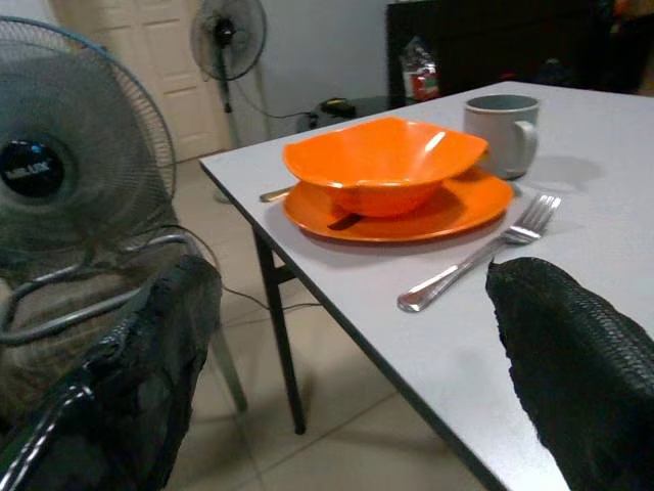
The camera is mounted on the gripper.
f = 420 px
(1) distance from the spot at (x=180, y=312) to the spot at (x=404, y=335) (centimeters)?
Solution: Close to 22.7 centimeters.
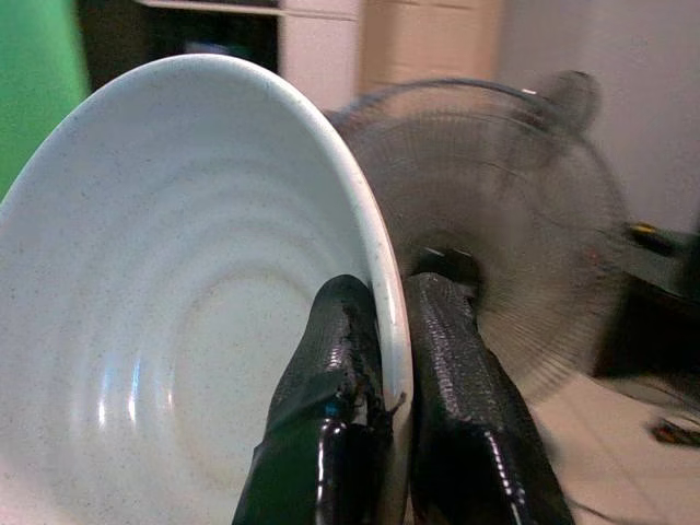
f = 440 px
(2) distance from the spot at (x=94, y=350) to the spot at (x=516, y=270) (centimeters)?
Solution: Close to 45.6 centimeters.
